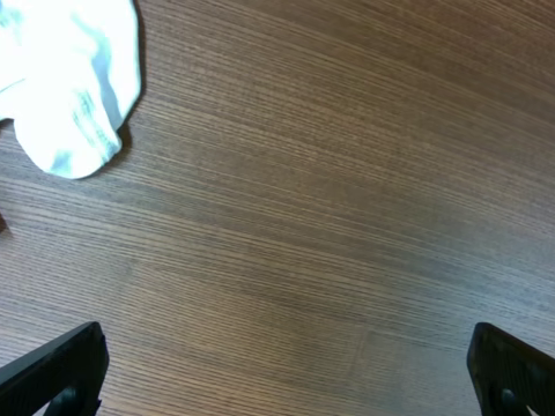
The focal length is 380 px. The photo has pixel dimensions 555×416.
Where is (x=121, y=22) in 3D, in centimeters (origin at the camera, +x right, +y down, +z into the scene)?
(-9.2, -11.0, 22.5)

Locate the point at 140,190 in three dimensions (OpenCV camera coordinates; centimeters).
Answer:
(-8.6, -1.1, 23.8)

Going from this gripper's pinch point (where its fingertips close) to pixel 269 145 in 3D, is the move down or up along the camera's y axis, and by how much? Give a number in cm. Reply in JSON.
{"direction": "up", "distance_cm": 7.5}

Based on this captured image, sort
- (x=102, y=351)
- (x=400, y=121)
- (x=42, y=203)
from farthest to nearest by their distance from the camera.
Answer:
1. (x=400, y=121)
2. (x=42, y=203)
3. (x=102, y=351)

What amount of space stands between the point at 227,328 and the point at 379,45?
217 millimetres

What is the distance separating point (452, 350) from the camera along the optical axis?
271 mm

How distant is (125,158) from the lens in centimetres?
23.6

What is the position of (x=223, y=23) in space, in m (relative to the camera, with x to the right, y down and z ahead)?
(-0.034, -0.117, 0.239)

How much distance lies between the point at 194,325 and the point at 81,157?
125 mm

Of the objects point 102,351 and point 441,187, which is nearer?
point 102,351

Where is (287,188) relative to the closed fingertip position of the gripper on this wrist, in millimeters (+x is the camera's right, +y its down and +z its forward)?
(4, -46, 155)

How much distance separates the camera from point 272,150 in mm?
247

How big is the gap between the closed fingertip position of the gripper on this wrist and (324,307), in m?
0.168

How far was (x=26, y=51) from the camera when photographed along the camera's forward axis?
212mm

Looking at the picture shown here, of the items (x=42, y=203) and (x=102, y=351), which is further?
(x=42, y=203)

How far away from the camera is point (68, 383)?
0.082m

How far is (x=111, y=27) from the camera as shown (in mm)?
223

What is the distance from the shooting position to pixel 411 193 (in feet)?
0.854

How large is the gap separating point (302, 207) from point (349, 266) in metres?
0.053

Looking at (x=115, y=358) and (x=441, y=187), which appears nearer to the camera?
(x=115, y=358)

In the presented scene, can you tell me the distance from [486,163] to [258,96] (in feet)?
0.559

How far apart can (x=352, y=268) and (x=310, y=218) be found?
0.150 feet

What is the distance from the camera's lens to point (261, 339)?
0.253m

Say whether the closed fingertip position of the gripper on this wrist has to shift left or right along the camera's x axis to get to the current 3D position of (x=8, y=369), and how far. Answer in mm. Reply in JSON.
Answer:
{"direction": "left", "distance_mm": 52}

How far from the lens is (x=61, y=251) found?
0.769 feet

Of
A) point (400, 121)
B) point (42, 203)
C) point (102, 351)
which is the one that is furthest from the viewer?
point (400, 121)

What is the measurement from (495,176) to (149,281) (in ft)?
0.828
